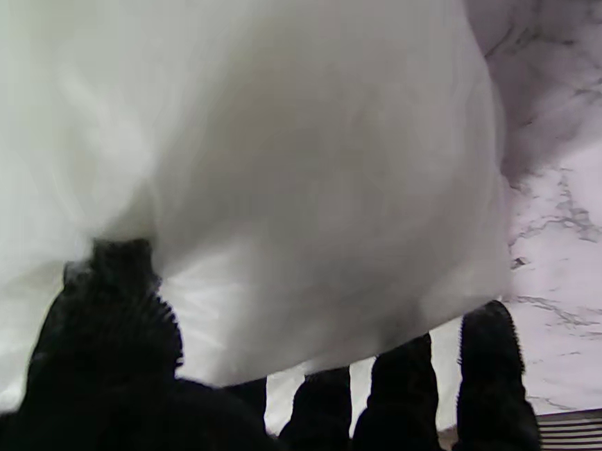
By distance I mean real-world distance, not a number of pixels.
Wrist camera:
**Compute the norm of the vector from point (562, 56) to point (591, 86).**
1.8 cm

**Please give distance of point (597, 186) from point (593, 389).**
27.0 cm

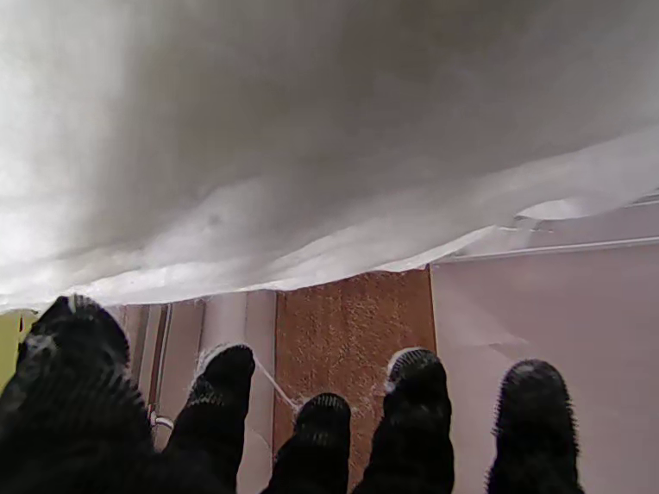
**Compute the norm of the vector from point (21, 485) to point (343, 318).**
40.5 cm

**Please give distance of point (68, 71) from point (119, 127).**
1.2 cm

